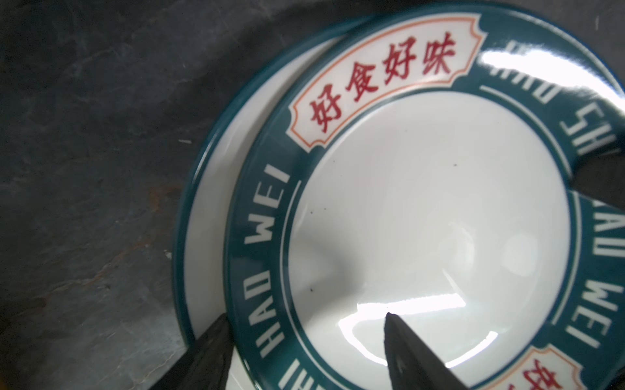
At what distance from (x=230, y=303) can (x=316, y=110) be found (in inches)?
3.17

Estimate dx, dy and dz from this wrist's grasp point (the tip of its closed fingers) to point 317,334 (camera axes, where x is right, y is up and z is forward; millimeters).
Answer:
(5, -14, 17)

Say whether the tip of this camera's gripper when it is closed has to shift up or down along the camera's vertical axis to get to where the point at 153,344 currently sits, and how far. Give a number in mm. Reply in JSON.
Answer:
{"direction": "down", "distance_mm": 20}

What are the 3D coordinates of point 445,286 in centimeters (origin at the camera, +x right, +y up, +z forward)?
(7.2, -4.4, 11.6)

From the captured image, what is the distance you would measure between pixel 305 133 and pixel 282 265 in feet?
0.19

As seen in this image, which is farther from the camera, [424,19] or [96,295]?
[96,295]

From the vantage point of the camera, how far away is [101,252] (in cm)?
10.1

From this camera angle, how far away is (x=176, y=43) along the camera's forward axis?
3.75 inches

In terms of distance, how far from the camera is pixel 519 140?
0.10m

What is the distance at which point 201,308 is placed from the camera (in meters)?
0.09

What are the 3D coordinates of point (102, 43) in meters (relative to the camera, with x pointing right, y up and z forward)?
(-0.085, 0.060, 0.089)

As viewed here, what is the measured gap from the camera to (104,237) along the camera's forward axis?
0.10 meters

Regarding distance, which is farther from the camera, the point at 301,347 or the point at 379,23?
the point at 301,347

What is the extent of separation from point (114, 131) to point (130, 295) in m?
0.07

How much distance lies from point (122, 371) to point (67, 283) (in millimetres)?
50

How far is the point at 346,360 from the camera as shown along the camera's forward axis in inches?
4.49

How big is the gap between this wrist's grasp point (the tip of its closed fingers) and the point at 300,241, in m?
0.03

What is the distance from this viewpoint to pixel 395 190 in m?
0.10

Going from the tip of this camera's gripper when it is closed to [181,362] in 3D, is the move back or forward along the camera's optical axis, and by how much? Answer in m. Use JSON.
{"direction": "back", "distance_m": 0.028}

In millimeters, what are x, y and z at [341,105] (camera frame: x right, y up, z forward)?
(13, 36, 90)

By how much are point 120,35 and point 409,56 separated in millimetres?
119

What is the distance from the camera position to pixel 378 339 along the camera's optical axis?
11.6cm

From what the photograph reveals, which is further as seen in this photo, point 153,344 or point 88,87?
point 153,344

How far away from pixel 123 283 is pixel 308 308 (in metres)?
0.09

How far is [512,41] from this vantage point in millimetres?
87
